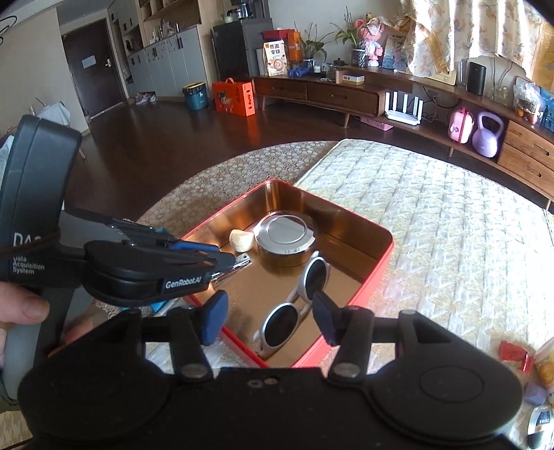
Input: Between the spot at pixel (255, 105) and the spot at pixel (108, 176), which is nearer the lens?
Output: The spot at pixel (108, 176).
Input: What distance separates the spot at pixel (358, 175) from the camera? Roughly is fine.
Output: 433 mm.
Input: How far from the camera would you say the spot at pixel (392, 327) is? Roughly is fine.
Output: 82 mm.
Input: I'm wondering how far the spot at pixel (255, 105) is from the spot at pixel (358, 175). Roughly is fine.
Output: 2059 mm.
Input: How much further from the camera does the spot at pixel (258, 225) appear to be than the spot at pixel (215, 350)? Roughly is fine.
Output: 79 mm.
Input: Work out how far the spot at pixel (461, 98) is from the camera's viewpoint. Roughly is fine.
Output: 1031 mm.
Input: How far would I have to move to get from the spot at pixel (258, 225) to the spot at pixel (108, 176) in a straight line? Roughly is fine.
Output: 2032 mm.
